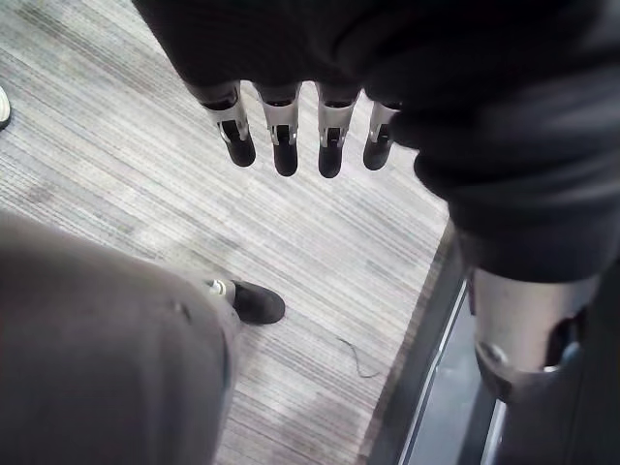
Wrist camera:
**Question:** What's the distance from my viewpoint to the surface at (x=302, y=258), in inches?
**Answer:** Approximately 24.6 in.

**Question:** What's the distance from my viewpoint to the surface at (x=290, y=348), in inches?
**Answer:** Approximately 22.7 in.

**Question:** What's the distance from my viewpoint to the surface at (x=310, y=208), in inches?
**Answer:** Approximately 25.8 in.

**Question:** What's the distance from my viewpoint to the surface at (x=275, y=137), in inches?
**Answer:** Approximately 6.4 in.

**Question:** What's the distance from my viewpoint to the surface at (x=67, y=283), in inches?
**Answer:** Approximately 5.6 in.

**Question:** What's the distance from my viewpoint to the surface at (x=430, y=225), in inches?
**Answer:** Approximately 29.4 in.

